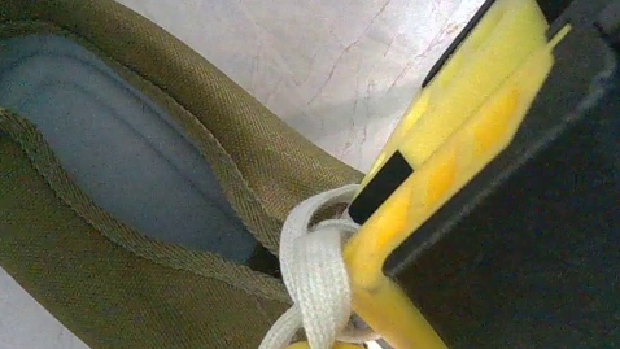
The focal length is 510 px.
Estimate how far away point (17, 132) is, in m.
0.13
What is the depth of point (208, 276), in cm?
13.6
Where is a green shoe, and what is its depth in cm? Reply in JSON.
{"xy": [122, 178], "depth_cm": 17.1}
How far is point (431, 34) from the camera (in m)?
0.21
